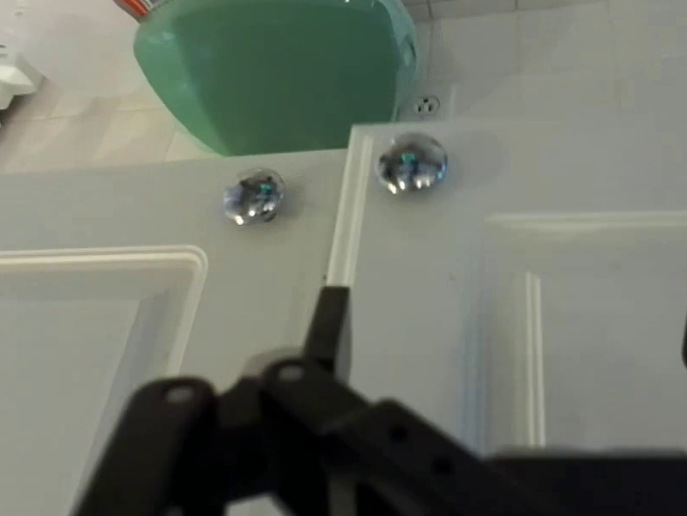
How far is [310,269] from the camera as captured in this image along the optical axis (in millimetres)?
292

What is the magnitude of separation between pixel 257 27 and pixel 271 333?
417 mm

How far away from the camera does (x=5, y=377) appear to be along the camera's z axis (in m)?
0.31

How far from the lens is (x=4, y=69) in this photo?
85.8cm

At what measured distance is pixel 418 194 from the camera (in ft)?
0.92

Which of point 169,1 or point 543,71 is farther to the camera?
point 543,71

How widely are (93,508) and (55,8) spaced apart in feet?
2.35

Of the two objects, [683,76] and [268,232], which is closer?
[268,232]

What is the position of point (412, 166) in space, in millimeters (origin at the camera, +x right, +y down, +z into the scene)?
(31, -41, 278)

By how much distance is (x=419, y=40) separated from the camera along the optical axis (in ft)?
2.71

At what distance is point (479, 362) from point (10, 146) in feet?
2.95

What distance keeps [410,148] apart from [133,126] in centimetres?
69.8

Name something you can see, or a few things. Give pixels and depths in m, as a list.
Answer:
- cupboard (418, 273): 0.261 m

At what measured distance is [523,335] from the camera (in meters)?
0.24

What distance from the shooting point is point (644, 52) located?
70.5cm

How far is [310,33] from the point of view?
1.986 ft

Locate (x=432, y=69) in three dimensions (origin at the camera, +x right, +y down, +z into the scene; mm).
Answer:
(115, -241, 792)

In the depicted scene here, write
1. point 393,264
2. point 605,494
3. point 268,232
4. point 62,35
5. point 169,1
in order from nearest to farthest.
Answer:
point 605,494, point 393,264, point 268,232, point 169,1, point 62,35
